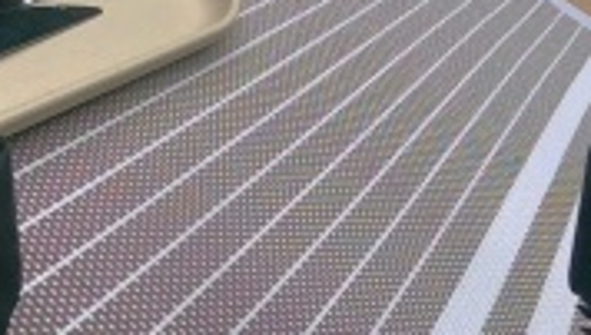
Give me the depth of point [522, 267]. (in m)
approximately 0.236 metres
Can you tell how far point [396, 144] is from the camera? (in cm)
approximately 25.2 centimetres
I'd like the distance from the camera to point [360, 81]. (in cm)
approximately 26.8 centimetres
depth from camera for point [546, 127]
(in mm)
approximately 308 millimetres
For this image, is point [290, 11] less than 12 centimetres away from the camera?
no
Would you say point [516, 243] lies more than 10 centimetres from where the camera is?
yes
